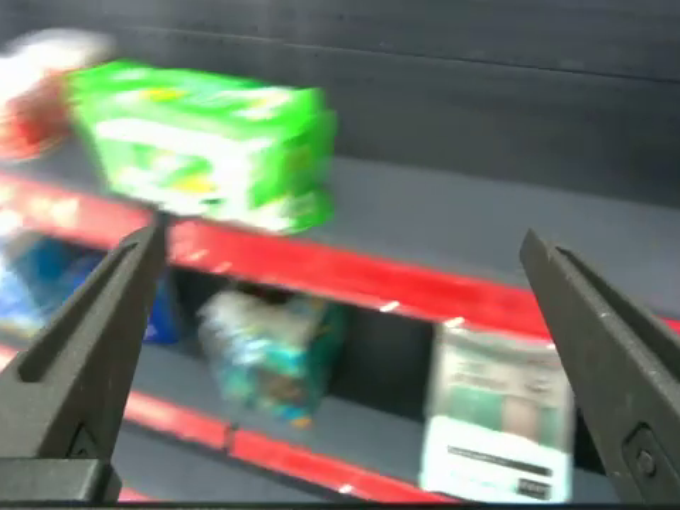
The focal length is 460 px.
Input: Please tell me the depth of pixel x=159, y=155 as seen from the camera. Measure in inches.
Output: 13.9 inches
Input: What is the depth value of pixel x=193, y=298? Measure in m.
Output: 0.839 metres
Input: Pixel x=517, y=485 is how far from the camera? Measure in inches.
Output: 23.7 inches
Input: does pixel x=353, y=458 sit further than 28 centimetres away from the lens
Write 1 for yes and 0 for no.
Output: 1
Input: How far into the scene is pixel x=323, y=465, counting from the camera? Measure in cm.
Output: 64.2 centimetres
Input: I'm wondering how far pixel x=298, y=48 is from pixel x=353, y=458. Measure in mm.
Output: 550 millimetres
